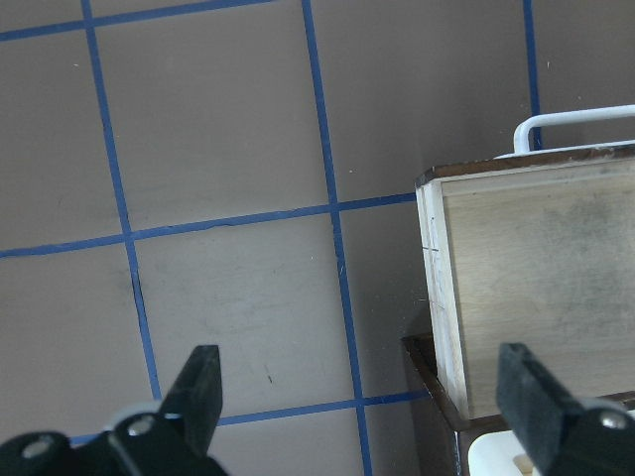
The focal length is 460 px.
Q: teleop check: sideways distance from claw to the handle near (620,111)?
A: Around 22.8 centimeters to the right.
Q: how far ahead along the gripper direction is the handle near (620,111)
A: Close to 25.3 centimeters.
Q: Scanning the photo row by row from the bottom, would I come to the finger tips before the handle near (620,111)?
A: Yes.
